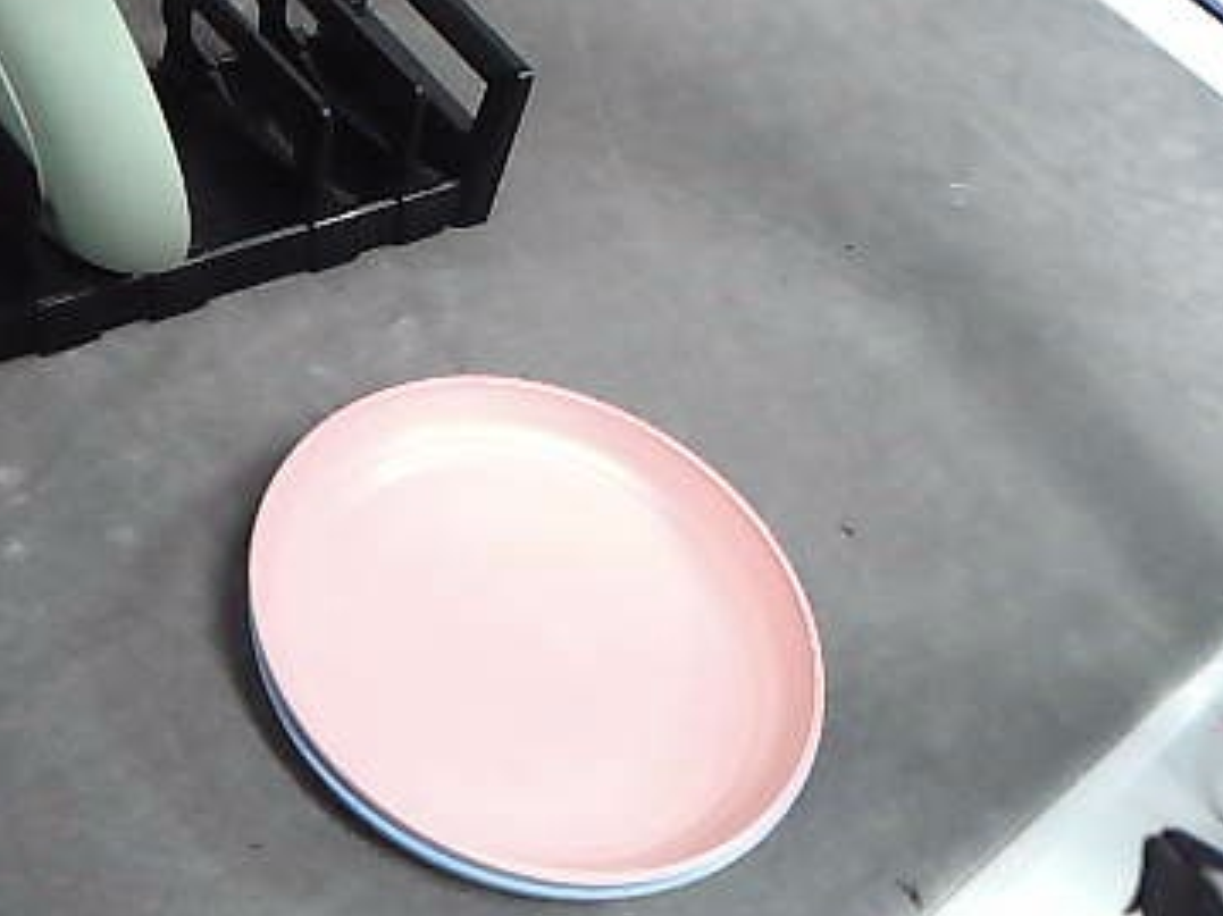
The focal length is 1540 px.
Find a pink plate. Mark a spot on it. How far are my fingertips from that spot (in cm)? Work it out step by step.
Where the fingertips would meet: pixel (580, 886), depth ~ 12.3 cm
Pink plate: pixel (526, 621), depth ~ 54.4 cm
Forward = object depth - fingertip depth = 54.4 - 12.3 = 42.1 cm
Right of the fingertips ~ -1.6 cm
Down from the fingertips ~ 0.8 cm
Distance = sqrt(forward**2 + right**2 + down**2) = sqrt(42.1**2 + (-1.6)**2 + 0.8**2) = 42.1 cm
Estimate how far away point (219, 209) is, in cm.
63.2
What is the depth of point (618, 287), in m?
0.688
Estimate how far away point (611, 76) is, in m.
0.791
